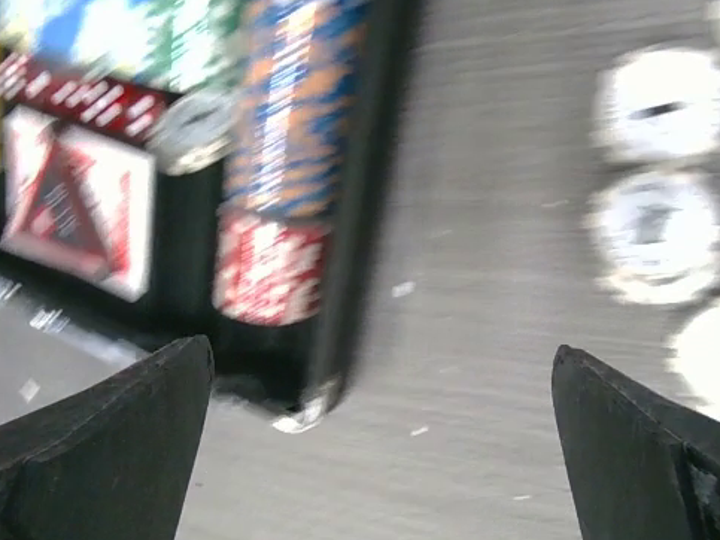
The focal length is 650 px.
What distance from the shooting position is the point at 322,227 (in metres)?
0.231

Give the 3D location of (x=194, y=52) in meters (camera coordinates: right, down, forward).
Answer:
(-0.059, -0.077, 0.235)

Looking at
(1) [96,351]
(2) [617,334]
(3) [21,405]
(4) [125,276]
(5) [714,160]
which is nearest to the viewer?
(5) [714,160]

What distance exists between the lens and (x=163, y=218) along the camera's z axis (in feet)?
0.934

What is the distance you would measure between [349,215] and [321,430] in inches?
4.66

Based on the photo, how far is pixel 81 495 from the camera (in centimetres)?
9.1

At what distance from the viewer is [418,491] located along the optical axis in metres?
0.281

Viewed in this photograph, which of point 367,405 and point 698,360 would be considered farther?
point 367,405

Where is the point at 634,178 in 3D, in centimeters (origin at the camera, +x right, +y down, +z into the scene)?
(8.8, -2.9, 20.3)

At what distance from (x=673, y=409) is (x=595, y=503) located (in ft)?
0.086

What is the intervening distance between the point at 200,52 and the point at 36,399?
0.906 feet

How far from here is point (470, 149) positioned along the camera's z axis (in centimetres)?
23.2

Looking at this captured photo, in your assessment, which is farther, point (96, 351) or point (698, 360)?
point (96, 351)

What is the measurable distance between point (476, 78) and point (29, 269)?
0.236 metres

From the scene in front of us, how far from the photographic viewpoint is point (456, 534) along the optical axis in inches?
10.87

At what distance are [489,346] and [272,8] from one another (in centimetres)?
14.2

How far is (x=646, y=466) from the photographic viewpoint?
0.092 m

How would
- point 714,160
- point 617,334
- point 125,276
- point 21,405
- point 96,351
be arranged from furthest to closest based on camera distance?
point 21,405, point 96,351, point 125,276, point 617,334, point 714,160

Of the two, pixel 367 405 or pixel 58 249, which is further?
pixel 58 249

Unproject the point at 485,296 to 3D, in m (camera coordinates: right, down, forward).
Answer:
(0.048, 0.010, 0.243)

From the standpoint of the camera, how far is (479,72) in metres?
0.224

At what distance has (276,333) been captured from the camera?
0.872 feet
